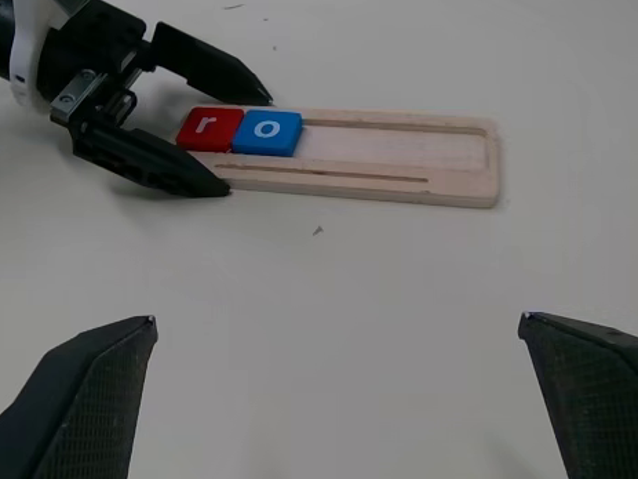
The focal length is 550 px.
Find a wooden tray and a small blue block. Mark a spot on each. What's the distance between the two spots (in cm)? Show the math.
Wooden tray: pixel (371, 155), depth: about 27.3 cm
Small blue block: pixel (268, 131), depth: about 28.2 cm
Offset across the image: about 5.4 cm
Depth offset = 28.2 - 27.3 = 0.9 cm
Distance = sqrt(offset across the image^2 + depth offset^2) = sqrt(5.4^2 + 0.9^2) = 5.5 cm
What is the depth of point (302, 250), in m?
0.240
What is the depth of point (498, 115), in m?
0.285
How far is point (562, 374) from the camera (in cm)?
9.0
